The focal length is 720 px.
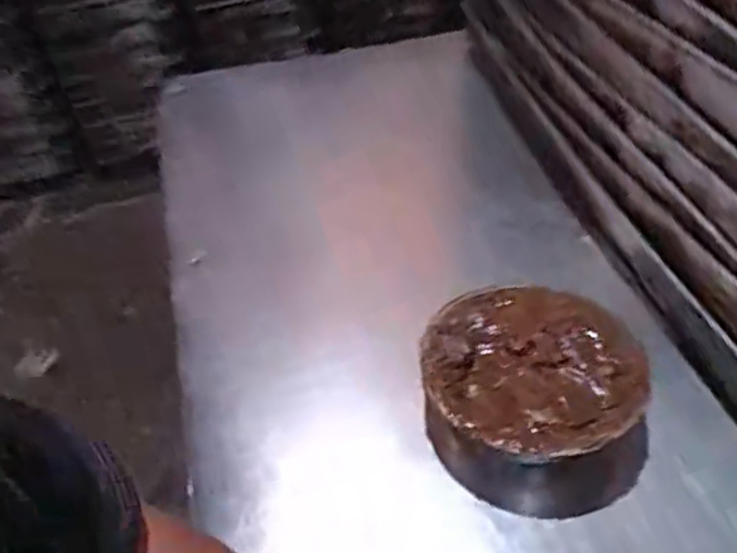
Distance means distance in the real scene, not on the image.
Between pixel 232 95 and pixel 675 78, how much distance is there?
418 millimetres

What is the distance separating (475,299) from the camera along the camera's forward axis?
0.644 m

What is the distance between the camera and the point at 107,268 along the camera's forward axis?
1.794ft

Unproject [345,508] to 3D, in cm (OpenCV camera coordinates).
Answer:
(-1.9, 18.4, 57.0)

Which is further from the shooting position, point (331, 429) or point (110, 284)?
point (331, 429)

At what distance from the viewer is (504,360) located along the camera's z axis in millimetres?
585

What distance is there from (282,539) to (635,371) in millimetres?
309

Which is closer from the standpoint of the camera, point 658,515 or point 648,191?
point 658,515

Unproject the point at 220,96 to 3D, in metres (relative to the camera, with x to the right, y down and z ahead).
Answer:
(-0.151, -0.184, 0.731)

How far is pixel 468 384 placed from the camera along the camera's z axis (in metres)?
0.579

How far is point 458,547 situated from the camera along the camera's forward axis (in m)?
0.545

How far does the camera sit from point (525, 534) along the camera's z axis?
0.553 metres

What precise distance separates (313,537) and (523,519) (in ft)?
0.540

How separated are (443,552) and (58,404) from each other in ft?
1.084

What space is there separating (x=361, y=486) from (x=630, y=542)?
20.9 cm

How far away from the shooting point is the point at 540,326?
1.990 ft

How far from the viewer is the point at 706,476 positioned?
1.805ft

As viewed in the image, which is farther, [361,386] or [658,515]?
[361,386]

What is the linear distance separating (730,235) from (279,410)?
395 millimetres

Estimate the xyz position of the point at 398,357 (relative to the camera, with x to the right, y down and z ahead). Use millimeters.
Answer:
(26, 73, 639)

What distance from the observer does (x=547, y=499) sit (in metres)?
0.580
